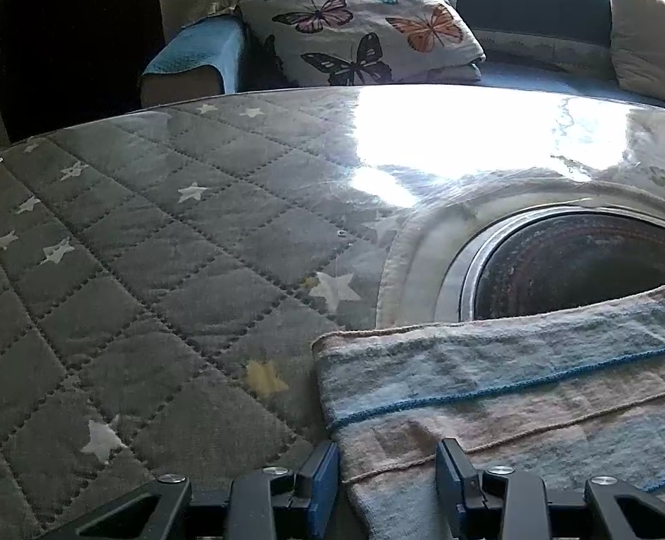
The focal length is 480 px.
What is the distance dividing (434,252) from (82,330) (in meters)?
0.198

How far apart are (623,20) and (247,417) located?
2.019 m

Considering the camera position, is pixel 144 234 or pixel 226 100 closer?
pixel 144 234

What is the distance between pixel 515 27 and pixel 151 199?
1.731 metres

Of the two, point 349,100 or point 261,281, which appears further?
point 349,100

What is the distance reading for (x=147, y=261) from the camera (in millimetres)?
269

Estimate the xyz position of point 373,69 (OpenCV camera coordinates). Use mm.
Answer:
(101, -579, 1286)

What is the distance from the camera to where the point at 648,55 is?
1.463 m

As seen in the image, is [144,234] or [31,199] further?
[31,199]

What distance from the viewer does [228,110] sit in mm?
431

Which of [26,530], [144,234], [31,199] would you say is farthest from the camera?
[31,199]

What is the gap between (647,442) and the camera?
0.163 m

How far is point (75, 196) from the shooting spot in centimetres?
34.1

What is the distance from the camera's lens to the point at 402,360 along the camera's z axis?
0.199 meters

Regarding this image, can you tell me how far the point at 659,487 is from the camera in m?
0.146

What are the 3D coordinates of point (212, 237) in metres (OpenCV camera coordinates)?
(-0.072, -0.021, 0.281)

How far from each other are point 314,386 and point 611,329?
150mm

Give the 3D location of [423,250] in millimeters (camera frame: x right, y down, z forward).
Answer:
(50, -11, 260)

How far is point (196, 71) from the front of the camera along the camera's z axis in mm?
1018

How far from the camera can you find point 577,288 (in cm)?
23.8

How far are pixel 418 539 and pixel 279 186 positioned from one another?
239mm

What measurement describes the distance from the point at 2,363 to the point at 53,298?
5.1 cm

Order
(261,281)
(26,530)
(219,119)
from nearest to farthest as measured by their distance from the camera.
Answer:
(26,530), (261,281), (219,119)
